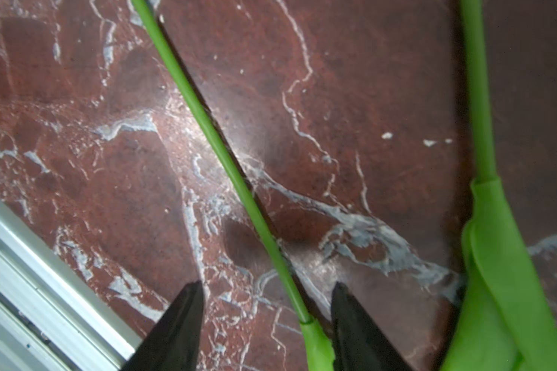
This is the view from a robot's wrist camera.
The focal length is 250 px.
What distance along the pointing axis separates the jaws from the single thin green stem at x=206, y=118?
4cm
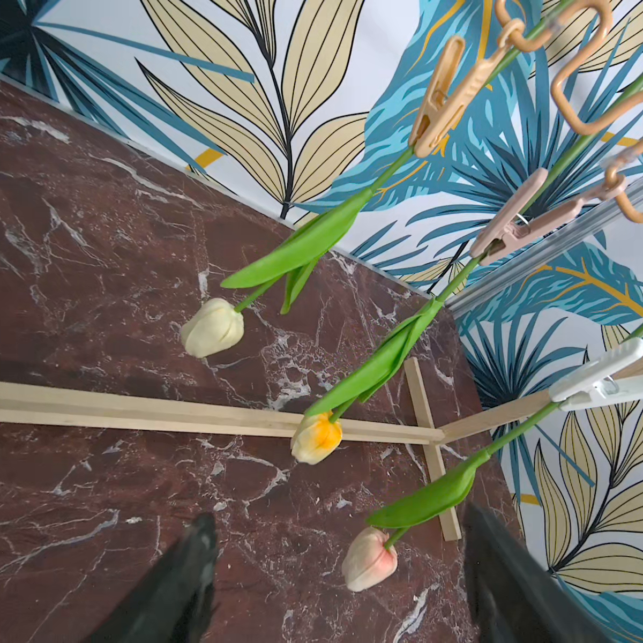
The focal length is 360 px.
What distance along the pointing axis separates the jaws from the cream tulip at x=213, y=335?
16cm
